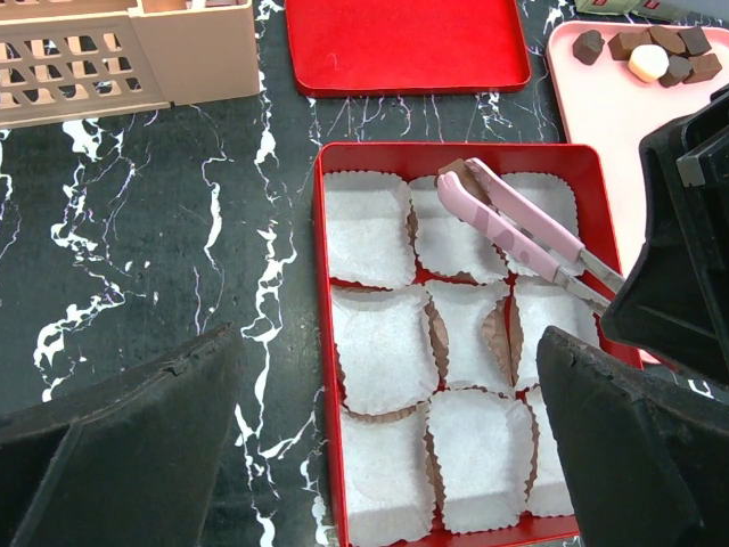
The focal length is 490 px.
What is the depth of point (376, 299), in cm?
34.8
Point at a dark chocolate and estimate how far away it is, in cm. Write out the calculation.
Pixel: (665, 37)
Endpoints: (650, 27), (684, 52)
Span in the image = √((684 − 650)² + (52 − 27)²) = 42 px
Actual span ≈ 3.9 cm
Depth = focal length × actual span / span in the image = 490 × 3.9 / 42 = 45.5 cm
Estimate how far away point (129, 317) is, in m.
0.32
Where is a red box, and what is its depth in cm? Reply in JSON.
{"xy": [414, 160], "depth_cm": 34.5}
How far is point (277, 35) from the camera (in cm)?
39.3
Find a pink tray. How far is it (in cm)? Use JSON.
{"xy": [615, 107], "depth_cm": 43.6}
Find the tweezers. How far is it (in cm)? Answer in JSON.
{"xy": [474, 193], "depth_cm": 28.4}
